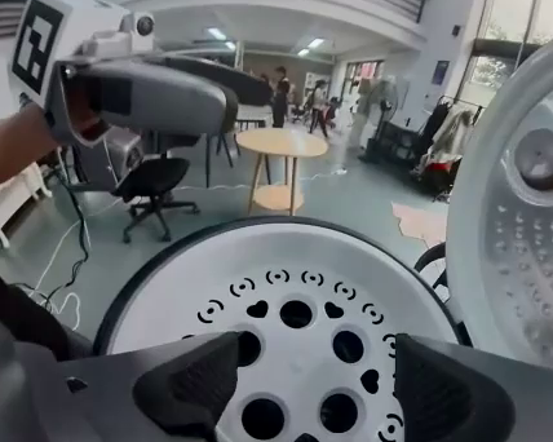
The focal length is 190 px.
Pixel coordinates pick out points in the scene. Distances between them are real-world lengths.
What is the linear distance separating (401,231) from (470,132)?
2.027 m

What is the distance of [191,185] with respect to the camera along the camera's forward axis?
7.260ft

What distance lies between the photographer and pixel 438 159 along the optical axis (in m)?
2.431

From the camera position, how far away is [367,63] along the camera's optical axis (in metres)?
4.481

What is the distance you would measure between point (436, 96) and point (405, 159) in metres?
1.352

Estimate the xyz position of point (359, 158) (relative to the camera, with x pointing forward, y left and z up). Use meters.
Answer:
(3.698, -1.650, 1.314)

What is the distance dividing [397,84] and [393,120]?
2.611 feet

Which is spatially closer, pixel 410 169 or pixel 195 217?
pixel 195 217

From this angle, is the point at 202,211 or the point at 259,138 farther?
the point at 202,211

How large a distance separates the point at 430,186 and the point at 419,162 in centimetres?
52.8

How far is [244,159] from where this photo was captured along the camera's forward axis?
2.885 meters

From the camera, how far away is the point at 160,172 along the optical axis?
54.88 inches

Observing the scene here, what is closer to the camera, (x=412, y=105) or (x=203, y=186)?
(x=203, y=186)

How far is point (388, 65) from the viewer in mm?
3743

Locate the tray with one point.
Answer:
[286,326]

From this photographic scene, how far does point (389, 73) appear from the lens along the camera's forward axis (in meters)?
3.751

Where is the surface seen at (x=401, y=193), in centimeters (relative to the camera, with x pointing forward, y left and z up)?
(259.6, -186.0, 46.2)

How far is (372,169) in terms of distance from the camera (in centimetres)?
324.4
